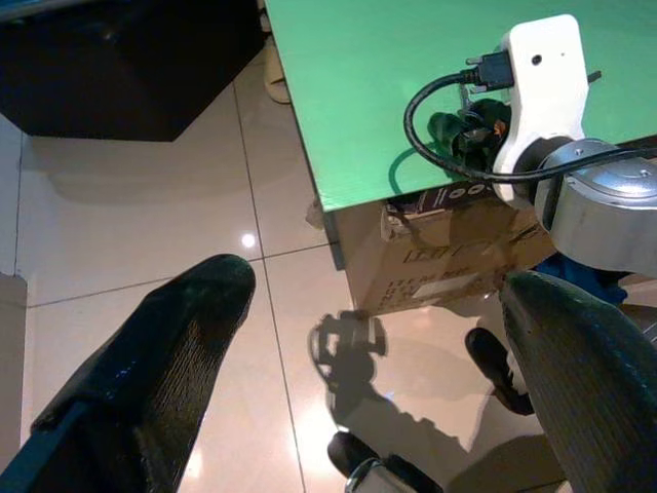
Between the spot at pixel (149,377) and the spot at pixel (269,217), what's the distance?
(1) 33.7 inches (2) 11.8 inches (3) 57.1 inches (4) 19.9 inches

1

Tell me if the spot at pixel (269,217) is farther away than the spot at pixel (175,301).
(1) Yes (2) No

1

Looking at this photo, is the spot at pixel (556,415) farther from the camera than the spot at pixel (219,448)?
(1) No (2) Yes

1

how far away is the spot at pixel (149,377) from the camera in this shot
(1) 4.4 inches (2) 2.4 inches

2

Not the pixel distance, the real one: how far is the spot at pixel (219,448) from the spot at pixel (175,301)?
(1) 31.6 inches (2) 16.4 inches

1

